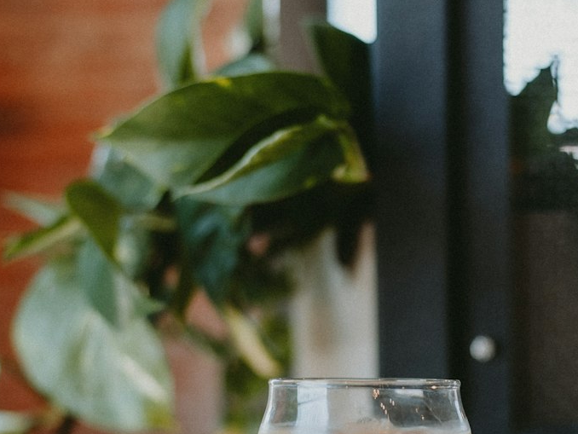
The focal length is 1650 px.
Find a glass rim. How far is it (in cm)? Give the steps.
Location: (365, 382)
Opposite edges: (269, 380), (459, 384)
Apparent size = √((459 - 269)² + (384 - 380)²) = 190 px
Physical size ≈ 6.4 cm
Depth = focal length × physical size / apparent size = 1650 × 6.4 / 190 = 55.6 cm
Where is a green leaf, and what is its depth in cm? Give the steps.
Location: (218, 121)
Opposite edges: (120, 151), (333, 87)
Apparent size = √((333 - 120)² + (151 - 87)²) = 222 px
Physical size ≈ 9.0 cm
Depth = focal length × physical size / apparent size = 1650 × 9.0 / 222 = 66.9 cm
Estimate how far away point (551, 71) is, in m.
0.734
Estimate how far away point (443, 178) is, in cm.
73.0
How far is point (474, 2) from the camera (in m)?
0.733
